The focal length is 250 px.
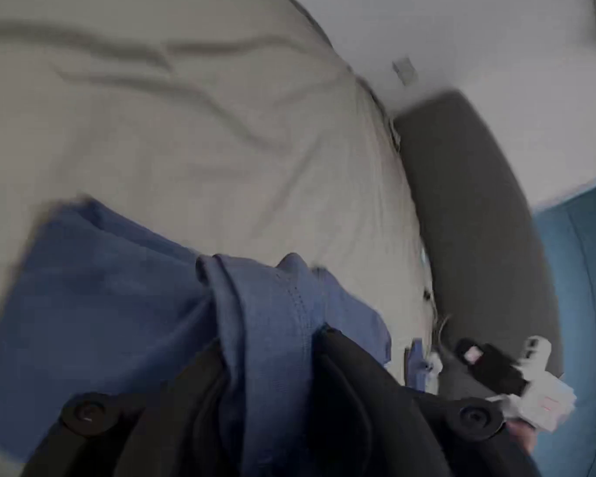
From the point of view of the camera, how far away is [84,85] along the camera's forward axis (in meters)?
0.128

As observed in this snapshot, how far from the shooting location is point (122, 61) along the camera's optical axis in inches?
6.13

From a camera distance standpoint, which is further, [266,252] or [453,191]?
[453,191]

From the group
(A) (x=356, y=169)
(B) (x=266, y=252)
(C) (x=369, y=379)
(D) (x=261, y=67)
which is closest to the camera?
(C) (x=369, y=379)

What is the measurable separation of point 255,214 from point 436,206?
3.384 ft

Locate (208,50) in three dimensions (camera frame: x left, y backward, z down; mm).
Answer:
(121, -256, -253)

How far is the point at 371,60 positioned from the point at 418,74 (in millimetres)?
294

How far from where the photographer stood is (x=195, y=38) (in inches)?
9.46

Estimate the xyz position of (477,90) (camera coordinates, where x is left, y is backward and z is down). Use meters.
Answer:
(-1.096, -1.045, -0.840)

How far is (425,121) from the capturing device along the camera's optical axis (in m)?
1.197

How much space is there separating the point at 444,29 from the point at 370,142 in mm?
899

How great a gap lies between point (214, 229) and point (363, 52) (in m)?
1.314

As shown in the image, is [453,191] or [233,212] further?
[453,191]

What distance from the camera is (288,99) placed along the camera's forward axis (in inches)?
15.34

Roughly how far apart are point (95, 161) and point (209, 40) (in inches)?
10.35

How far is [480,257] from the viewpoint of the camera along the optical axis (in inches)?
32.40

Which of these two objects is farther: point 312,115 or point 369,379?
point 312,115

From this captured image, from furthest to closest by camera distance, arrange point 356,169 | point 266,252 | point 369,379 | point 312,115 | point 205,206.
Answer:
1. point 356,169
2. point 312,115
3. point 266,252
4. point 205,206
5. point 369,379

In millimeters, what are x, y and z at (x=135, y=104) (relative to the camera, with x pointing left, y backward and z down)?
(147, -168, -118)

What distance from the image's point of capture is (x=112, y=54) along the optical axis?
14.6 centimetres

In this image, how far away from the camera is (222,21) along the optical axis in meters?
0.296

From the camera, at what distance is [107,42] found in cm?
13.9

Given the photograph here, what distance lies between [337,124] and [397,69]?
37.98 inches
